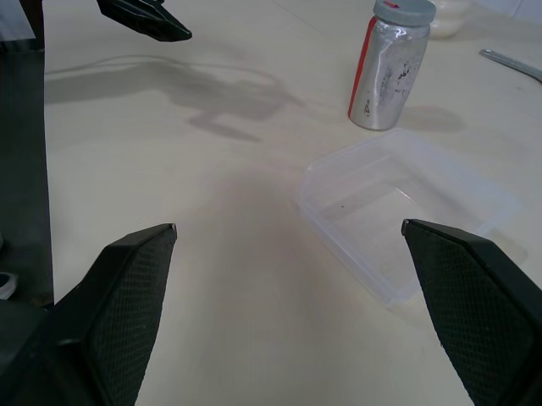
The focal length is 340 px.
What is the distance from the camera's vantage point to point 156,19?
25.6 centimetres

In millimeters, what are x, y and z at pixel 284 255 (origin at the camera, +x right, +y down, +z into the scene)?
(12, 34, 219)

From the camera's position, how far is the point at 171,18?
0.846 feet

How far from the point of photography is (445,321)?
80mm

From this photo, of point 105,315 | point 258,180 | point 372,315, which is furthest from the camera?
point 258,180

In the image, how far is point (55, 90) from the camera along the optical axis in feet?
1.156

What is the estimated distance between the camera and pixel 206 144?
30.4 cm

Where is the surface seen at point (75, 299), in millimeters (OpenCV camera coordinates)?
(-35, 18, 61)

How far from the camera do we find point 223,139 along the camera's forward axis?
0.310 metres

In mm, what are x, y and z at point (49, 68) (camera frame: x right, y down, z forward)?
(-250, -155, 381)

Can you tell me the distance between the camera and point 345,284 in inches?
8.07

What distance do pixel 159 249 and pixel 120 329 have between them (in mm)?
27

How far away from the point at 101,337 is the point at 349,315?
158mm

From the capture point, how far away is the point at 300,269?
0.211 metres

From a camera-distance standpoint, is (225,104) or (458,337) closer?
(458,337)

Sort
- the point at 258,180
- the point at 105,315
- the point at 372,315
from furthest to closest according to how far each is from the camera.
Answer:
1. the point at 258,180
2. the point at 372,315
3. the point at 105,315

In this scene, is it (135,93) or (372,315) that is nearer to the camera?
(372,315)

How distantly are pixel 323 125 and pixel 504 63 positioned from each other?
0.314 metres

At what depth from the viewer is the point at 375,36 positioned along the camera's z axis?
10.66 inches

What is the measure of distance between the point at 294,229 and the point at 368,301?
0.069m

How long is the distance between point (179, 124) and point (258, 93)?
97 millimetres

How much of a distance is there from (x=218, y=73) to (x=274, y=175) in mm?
186
